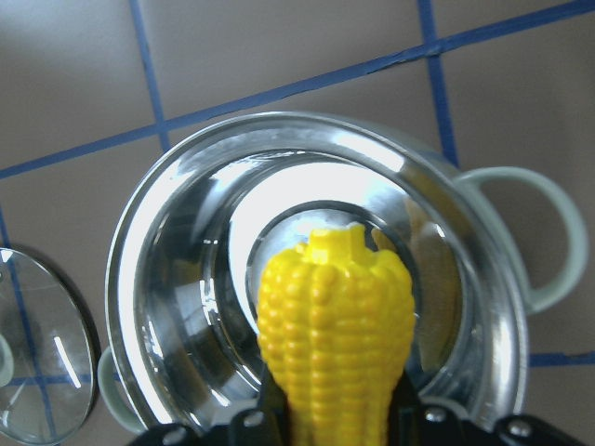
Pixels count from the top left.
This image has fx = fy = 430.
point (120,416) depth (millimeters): 292
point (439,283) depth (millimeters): 273
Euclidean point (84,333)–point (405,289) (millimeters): 429
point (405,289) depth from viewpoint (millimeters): 126
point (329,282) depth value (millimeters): 117
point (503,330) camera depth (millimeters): 193
